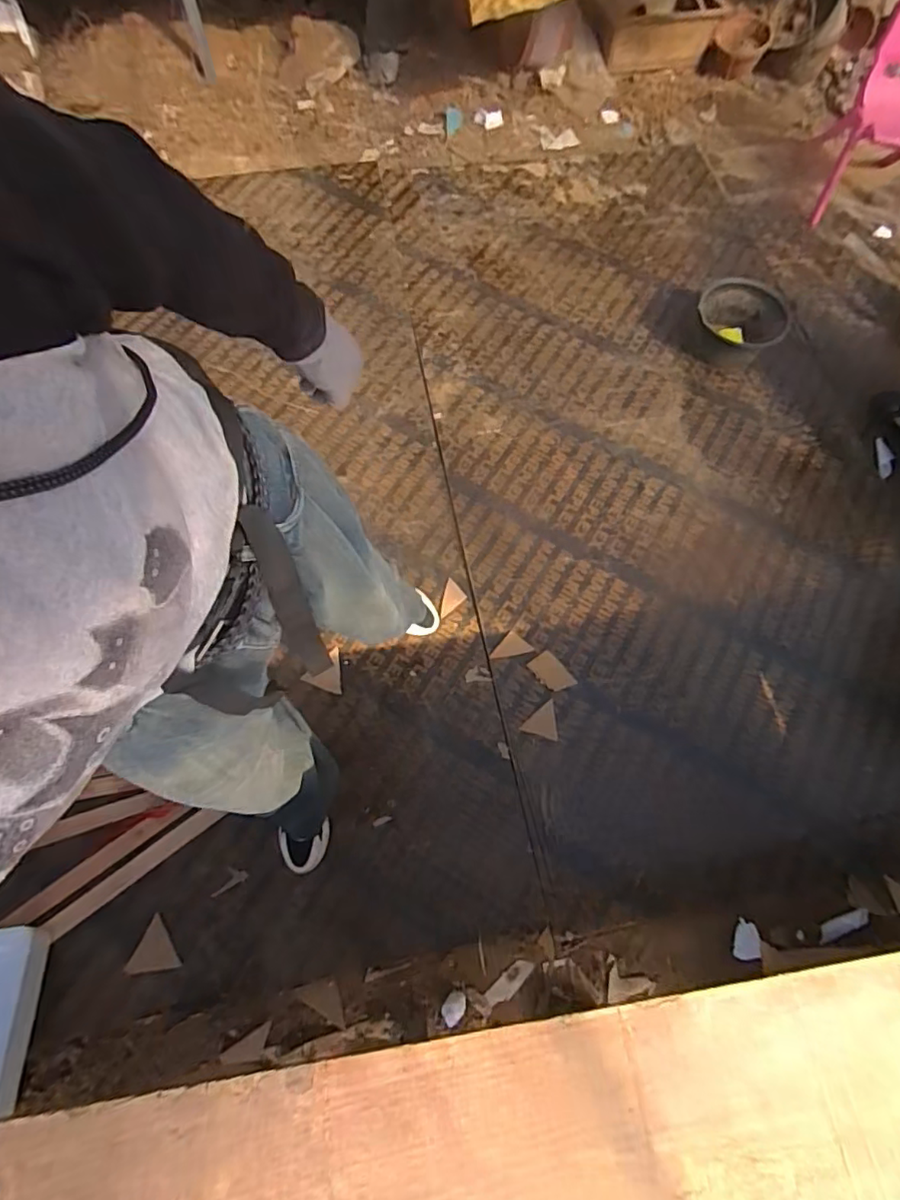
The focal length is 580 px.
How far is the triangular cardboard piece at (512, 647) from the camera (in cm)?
139.3
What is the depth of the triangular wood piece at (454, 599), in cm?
144.5
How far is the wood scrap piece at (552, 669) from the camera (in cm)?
137.1
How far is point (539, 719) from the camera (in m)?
1.321
